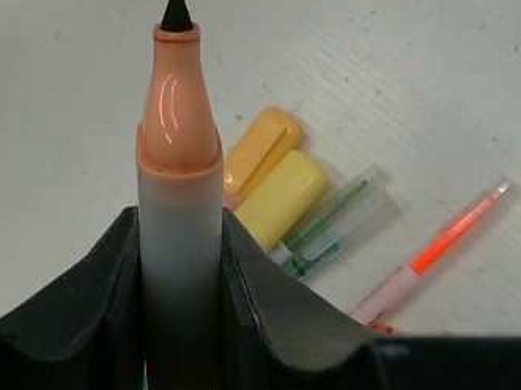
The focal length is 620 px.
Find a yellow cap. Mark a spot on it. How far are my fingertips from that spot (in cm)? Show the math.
Where the fingertips would meet: pixel (178, 196), depth ≈ 14.9 cm
Yellow cap: pixel (295, 183), depth ≈ 26.7 cm
Ahead = object depth - fingertip depth = 26.7 - 14.9 = 11.8 cm
Right of the fingertips ≈ 4.9 cm
Down from the fingertips ≈ 0.9 cm
Distance = √(ahead² + right² + down²) = √(11.8² + 4.9² + 0.9²) = 12.8 cm
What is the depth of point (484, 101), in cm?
26.0
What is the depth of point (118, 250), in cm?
10.8
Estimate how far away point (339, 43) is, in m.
0.295
